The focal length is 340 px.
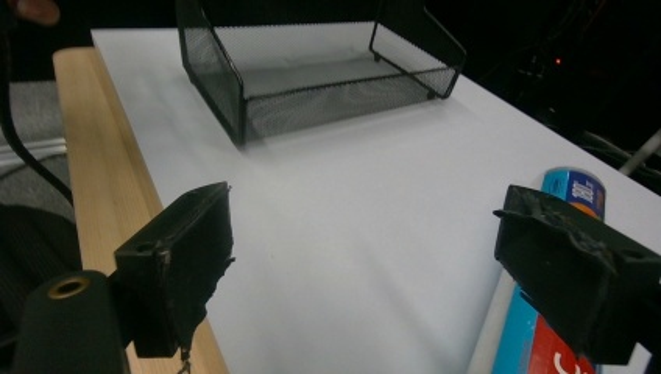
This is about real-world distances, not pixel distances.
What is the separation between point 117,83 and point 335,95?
24.6cm

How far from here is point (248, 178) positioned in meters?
0.30

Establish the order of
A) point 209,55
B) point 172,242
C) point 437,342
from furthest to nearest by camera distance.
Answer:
point 209,55 > point 437,342 > point 172,242

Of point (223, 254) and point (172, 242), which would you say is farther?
point (223, 254)

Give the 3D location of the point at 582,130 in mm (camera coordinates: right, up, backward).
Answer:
(1301, 292, -1733)

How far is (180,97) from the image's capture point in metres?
0.38

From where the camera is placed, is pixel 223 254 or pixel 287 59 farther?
pixel 287 59

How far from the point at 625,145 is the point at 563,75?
1.500 feet

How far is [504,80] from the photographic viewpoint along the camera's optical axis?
1809 mm

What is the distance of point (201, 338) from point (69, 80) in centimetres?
33.7

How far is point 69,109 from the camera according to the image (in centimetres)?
33.2

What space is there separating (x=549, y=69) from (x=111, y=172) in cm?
199.3

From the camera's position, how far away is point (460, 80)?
0.55 m

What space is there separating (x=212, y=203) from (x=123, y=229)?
0.674 feet

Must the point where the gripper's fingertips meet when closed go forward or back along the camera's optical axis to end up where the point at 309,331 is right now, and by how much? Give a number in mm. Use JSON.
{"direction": "forward", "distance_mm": 101}

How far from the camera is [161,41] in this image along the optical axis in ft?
1.54

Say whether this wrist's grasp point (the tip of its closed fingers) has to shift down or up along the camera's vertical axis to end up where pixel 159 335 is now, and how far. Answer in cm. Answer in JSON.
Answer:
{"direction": "down", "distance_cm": 2.3}

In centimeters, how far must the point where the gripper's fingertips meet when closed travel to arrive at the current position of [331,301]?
13.9

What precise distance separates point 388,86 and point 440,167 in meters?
0.11

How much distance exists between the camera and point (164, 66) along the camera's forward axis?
422 mm

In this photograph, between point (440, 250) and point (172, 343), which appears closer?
point (172, 343)

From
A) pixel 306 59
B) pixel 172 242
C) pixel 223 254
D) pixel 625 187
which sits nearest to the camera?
pixel 172 242

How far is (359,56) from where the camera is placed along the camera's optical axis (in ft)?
1.80

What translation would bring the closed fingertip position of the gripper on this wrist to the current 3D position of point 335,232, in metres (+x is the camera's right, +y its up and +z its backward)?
(-0.004, -0.031, -0.163)

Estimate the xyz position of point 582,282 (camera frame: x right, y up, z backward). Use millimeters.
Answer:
(49, -19, -65)

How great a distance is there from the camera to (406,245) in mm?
279

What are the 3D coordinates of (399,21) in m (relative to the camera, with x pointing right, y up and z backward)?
(0.103, 0.245, -0.499)
